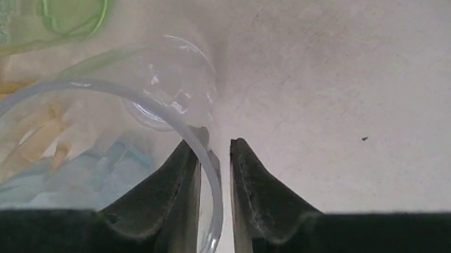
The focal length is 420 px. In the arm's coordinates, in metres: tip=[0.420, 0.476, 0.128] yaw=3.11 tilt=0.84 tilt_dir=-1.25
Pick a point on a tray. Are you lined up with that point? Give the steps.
Tray: pixel (356, 30)
Spot straight below the gripper: (280, 107)
Offset right in the picture ≈ 0.042 m
Offset up in the picture ≈ 0.045 m
Picture right, in the arm's axes = (cos(yaw), sin(yaw)) = (cos(3.11), sin(3.11)) = (-1.000, 0.032)
Picture up, in the arm's axes = (-sin(yaw), cos(yaw)) = (-0.032, -1.000)
Move = offset right × picture right + offset up × picture up = 0.042 × (-1.000, 0.032) + 0.045 × (-0.032, -1.000) = (-0.043, -0.044) m
Goal = tip + move = (0.420, 0.476) + (-0.043, -0.044) = (0.377, 0.432) m
Distance to move = √((-0.043)² + (-0.044)²) = 0.062 m
Lined up (within 0.02 m)? 0.062 ≥ 0.02, so no
